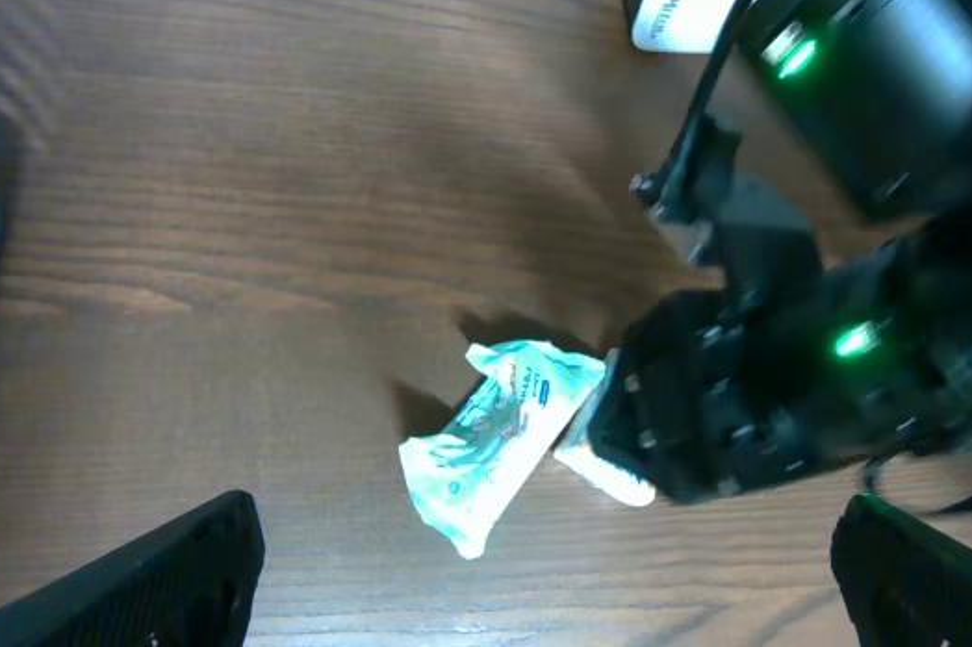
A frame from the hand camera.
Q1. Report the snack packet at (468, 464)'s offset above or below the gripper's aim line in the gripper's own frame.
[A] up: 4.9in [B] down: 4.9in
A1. [B] down: 4.9in

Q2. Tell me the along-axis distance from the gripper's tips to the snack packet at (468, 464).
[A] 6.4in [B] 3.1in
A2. [A] 6.4in

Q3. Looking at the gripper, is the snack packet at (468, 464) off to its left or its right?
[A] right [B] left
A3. [B] left

